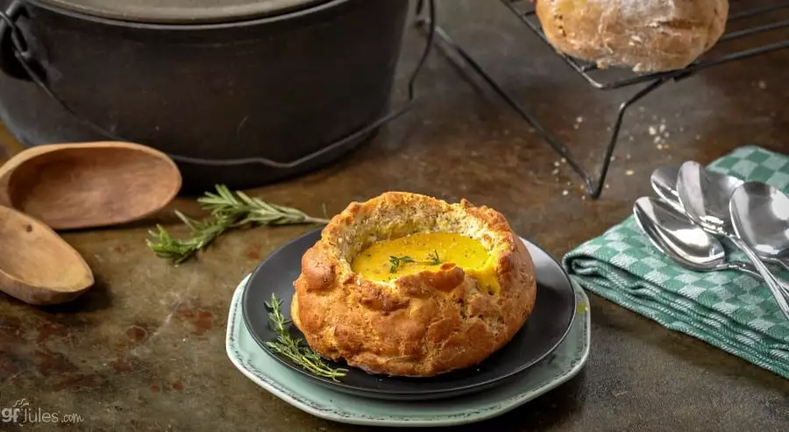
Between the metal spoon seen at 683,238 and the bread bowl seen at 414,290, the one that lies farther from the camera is the metal spoon.
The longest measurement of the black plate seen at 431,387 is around 18.7 cm.
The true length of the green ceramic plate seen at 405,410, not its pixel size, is 19.7 cm.
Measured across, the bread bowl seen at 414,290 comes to 13.9 cm.
